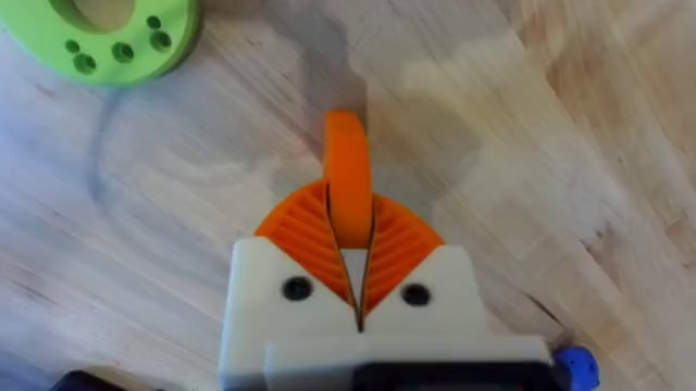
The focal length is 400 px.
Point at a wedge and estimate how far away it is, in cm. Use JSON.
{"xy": [347, 178], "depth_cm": 18.4}
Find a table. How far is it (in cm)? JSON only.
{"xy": [544, 129], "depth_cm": 27.4}
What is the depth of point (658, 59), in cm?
26.5
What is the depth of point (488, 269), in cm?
31.8
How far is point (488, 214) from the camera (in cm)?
29.6
